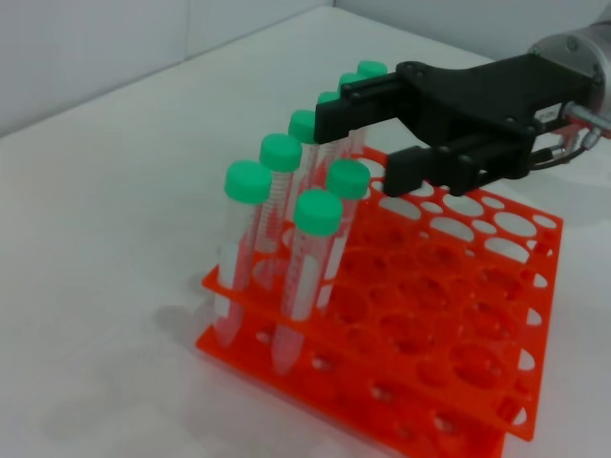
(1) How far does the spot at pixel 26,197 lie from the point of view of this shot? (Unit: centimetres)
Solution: approx. 40.0 cm
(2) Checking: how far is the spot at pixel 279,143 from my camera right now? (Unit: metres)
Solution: approx. 0.286 m
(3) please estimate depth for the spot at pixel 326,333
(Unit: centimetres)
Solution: approx. 27.9 cm
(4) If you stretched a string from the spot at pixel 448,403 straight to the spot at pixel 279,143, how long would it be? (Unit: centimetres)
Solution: approx. 14.5 cm
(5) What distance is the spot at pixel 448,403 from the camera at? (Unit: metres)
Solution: approx. 0.262 m
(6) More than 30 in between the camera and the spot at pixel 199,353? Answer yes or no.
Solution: no
